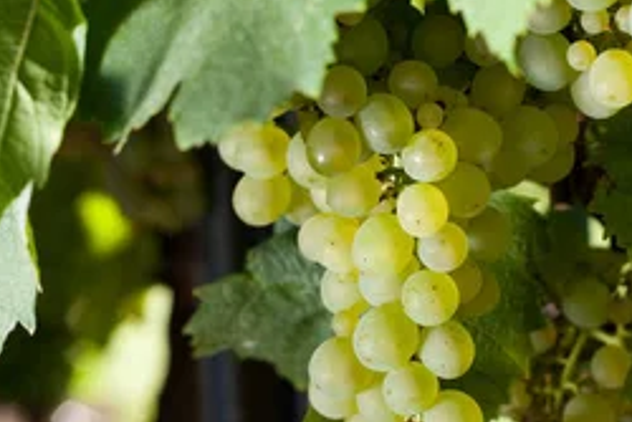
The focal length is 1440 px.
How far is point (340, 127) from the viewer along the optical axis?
0.34 meters

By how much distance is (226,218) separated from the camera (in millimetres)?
607

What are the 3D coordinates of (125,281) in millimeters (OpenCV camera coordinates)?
(-116, 43, 881)

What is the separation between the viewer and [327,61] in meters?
0.28

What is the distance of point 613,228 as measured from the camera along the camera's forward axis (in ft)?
1.18

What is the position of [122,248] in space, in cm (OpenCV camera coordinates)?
(-12, 2, 88)

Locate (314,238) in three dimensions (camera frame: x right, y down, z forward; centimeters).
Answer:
(0, 1, 36)

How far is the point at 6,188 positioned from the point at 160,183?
0.43m

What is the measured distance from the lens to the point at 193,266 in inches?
31.1

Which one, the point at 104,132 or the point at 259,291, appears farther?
the point at 259,291

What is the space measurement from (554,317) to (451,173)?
117 millimetres

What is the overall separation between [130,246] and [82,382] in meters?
0.11

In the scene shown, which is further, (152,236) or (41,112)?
(152,236)

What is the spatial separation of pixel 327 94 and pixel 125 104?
0.05m

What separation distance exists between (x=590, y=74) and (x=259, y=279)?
0.17 meters

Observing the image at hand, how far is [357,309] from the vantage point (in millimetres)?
377

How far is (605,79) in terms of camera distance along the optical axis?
1.03 ft

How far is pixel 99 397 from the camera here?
9.38ft

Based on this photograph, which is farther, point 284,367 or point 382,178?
point 284,367

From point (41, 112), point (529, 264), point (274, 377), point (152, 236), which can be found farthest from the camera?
point (152, 236)

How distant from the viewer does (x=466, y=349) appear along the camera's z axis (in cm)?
36

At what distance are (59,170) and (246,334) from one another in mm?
398

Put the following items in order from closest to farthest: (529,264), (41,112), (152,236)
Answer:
(41,112) < (529,264) < (152,236)
